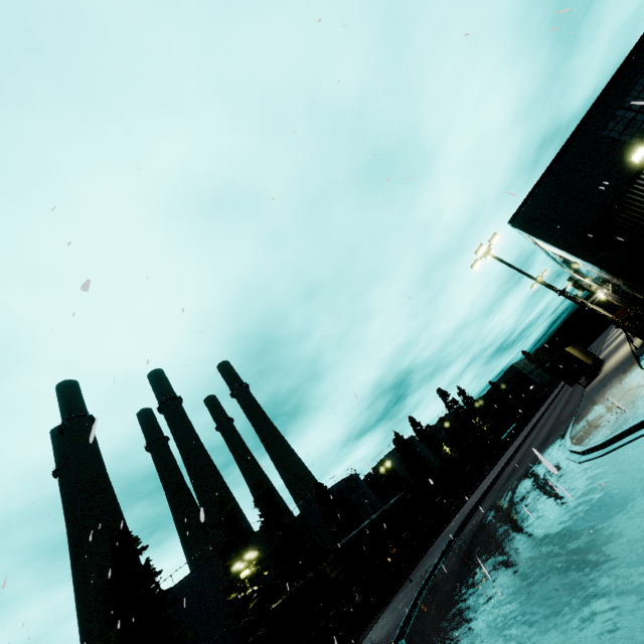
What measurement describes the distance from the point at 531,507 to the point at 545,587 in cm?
796

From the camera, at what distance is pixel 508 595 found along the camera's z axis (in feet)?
29.6

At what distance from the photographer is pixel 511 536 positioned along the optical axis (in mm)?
13234

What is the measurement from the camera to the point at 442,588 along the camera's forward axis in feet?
51.8

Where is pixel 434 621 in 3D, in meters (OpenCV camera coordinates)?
(4.39, 11.71, 12.59)

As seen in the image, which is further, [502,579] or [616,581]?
[502,579]

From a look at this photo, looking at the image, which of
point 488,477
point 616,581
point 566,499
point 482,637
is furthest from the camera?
point 488,477

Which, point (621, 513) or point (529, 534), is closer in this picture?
point (621, 513)

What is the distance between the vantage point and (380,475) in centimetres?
6438

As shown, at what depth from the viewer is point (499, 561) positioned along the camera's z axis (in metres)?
11.9

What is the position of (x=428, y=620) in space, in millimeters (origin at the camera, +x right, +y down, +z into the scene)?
(4404, 12378, 13359)

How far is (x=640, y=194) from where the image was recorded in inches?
458

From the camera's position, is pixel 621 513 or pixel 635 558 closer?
pixel 635 558

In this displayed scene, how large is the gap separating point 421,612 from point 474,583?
5006 mm

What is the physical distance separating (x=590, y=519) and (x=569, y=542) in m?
0.85

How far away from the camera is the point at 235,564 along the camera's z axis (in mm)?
28969

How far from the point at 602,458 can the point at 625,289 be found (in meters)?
11.5

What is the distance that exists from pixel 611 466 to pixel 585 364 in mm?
25789

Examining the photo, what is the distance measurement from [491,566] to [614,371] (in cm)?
1994

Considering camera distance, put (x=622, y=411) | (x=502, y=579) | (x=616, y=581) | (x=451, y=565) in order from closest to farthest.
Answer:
(x=616, y=581)
(x=502, y=579)
(x=622, y=411)
(x=451, y=565)

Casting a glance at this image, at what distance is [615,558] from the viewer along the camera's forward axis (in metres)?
6.36

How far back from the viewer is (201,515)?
2535 millimetres

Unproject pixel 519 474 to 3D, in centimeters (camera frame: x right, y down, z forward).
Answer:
(1447, 1116, 2356)
